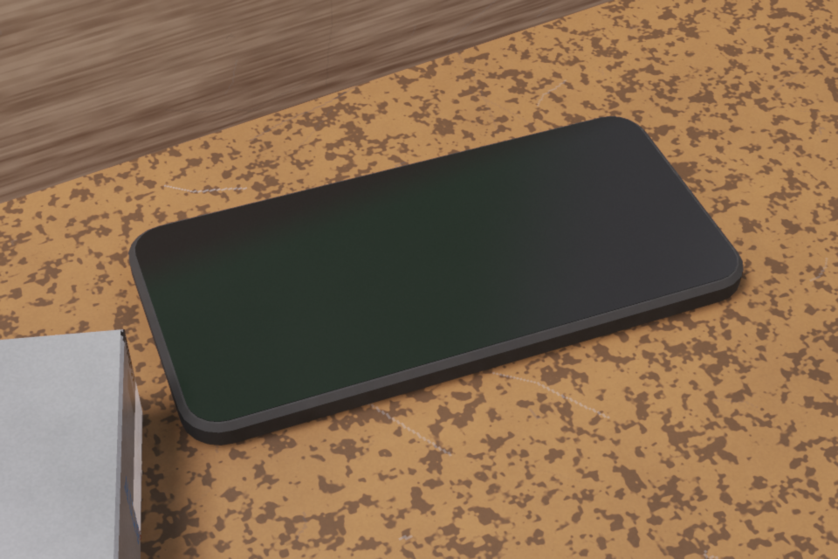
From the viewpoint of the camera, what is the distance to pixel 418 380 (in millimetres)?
339

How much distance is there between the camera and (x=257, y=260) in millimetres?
362

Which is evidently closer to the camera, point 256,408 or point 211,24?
point 256,408

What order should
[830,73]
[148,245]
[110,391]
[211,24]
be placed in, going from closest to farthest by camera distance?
1. [110,391]
2. [148,245]
3. [830,73]
4. [211,24]

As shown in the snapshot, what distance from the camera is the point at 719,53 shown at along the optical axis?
0.44 meters

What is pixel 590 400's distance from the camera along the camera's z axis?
34.2 centimetres

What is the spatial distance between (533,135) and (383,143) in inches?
1.77

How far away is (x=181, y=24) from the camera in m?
0.52

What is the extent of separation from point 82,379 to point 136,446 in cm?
2.4

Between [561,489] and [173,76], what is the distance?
0.28 m

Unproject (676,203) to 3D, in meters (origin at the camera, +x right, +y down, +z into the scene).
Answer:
(0.072, -0.021, 0.380)

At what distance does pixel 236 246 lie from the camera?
0.37 meters

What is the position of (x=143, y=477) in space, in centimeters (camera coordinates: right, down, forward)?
(-6.5, 4.7, 32.4)

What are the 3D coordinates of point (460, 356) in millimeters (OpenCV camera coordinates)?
(10, 19, 341)

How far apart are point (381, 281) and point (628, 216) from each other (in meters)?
0.07

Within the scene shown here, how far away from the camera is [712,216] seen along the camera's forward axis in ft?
1.27

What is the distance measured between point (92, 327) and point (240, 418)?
0.184 ft

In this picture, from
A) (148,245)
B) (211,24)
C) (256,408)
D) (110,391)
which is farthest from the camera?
(211,24)

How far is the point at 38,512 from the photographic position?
278mm

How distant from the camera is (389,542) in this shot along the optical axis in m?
0.31

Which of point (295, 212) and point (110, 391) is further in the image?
point (295, 212)

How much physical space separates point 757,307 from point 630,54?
112 mm

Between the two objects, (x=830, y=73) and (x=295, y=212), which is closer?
(x=295, y=212)
